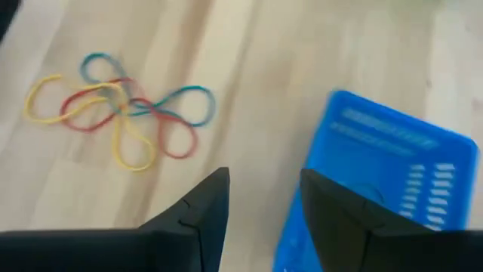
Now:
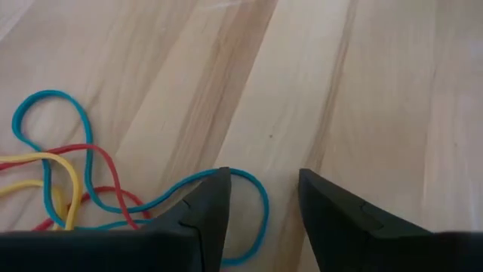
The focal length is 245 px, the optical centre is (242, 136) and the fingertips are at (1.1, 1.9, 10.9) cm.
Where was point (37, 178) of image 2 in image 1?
[101, 96]
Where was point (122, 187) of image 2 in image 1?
[146, 97]
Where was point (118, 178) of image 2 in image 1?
[143, 93]
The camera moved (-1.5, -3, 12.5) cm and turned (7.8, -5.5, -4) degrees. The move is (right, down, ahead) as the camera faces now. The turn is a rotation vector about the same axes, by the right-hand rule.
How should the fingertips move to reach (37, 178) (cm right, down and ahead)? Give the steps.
In image 1: (101, 96)
Lens distortion: small
Without the rotation = (101, 96) rotated by (-7.8, 5.5, 4) degrees = (134, 122)
Disparity in x = 134 − 37 = 97 px
Pixels from centre = 134 − 242 = -108 px
Depth = (focal length × move right − pixels from centre × move ahead) ÷ disparity = (245 × (-1.5) − (-108) × 12.5) ÷ 97 = (-367.5 − (-1350)) ÷ 97 = 982.5 ÷ 97 = 10.1 cm
Right of the camera ≈ -8.6 cm
Down from the camera ≈ 1.8 cm
From the fingertips = (right, down, depth) − fingertips = (-8.6, 1.8, 10.1) − (1.1, 1.9, 10.9) = (-9.7, -0.1, -0.8) cm
Would closing now pinch that exact spot? no
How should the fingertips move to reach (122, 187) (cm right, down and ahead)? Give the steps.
In image 1: (146, 97)
Lens distortion: small
Without the rotation = (146, 97) rotated by (-7.8, 5.5, 4) degrees = (175, 126)
Disparity in y = 126 − 187 = -61 px
Pixels from centre = 126 − 136 = -10 px
Depth = (focal length × move down − pixels from centre × move ahead) ÷ disparity = (245 × (-3) − (-10) × 12.5) ÷ (-61) = (-735 − (-125)) ÷ (-61) = -610 ÷ (-61) = 10.0 cm
Right of the camera = (x − centre x) × depth ÷ focal length = (122 − 242) × 10.0 ÷ 245 = -4.9 cm
Down from the camera = (y − centre y) × depth ÷ focal length = (187 − 136) × 10.0 ÷ 245 = 2.1 cm
From the fingertips = (right, down, depth) − fingertips = (-4.9, 2.1, 10.0) − (1.1, 1.9, 10.9) = (-6.0, 0.2, -0.9) cm
Would closing now pinch that exact spot? no
